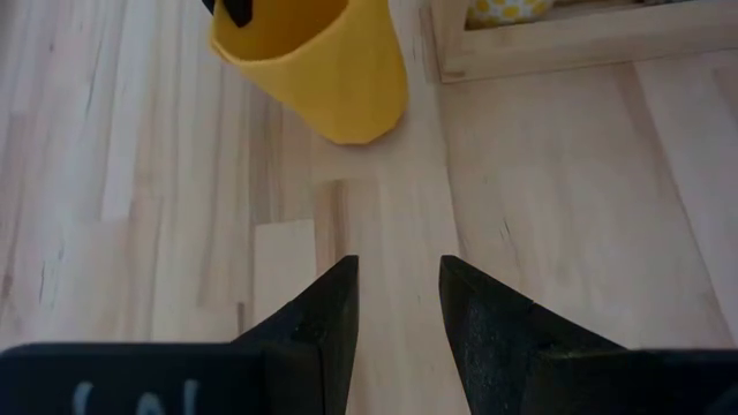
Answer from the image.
Tell me the distance from the camera to the surface at (534,213). No need to be exact.
Answer: Approximately 24 centimeters
Tell me the distance from the camera to the surface at (263,315). No need to be exact.
Answer: Approximately 24 centimeters
Tell me the distance from the camera to the surface at (108,67). No need to be exact.
Answer: Approximately 31 centimeters
Tell me the distance from the camera to the surface at (150,77). No need to be exact.
Answer: Approximately 31 centimeters
Tell me the distance from the camera to the surface at (607,301). No need to be exact.
Answer: Approximately 22 centimeters
Tell me the distance from the camera to the surface at (409,76). No need to be exact.
Answer: Approximately 28 centimeters
